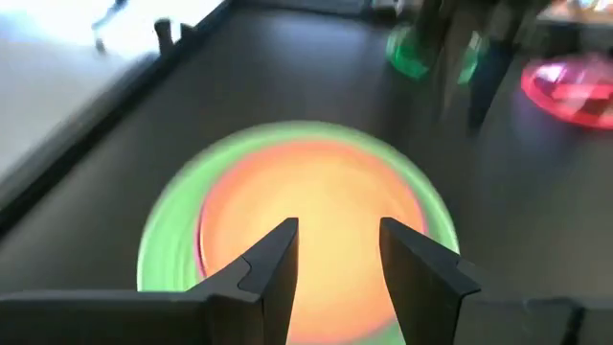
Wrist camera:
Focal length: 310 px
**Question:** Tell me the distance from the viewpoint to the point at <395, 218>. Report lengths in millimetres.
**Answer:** 288 millimetres

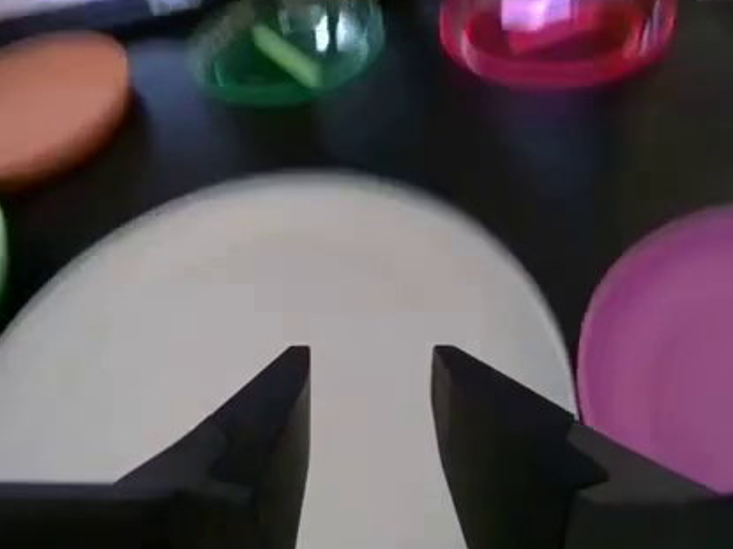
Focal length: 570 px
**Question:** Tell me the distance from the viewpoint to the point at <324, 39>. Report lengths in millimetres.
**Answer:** 455 millimetres

